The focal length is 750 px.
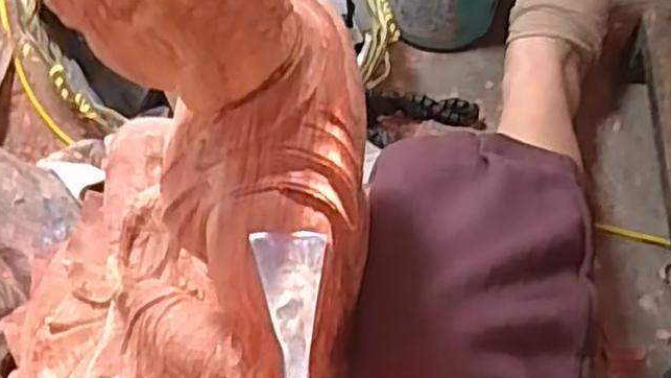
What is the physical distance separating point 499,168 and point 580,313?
95mm

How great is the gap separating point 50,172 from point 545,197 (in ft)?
1.028

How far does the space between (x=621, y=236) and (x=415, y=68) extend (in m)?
0.229

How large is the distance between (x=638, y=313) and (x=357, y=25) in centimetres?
31.6

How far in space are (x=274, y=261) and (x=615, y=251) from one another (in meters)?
0.430

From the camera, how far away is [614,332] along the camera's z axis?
1.789 ft

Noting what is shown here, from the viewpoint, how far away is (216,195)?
239 mm

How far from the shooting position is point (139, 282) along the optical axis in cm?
33.9

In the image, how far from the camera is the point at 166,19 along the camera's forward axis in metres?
0.198

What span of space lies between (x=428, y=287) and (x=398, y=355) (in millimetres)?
33

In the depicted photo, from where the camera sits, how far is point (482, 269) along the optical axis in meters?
0.314

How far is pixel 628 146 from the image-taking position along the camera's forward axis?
2.076ft

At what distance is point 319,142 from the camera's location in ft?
0.788

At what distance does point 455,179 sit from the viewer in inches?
15.34

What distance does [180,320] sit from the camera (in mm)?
316

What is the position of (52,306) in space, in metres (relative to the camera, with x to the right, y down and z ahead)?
(-0.157, 0.066, 0.412)

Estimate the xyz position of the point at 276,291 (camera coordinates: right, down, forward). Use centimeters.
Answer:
(-1.7, 3.1, 22.0)

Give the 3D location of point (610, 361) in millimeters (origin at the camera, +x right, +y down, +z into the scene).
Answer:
(196, 124, 534)
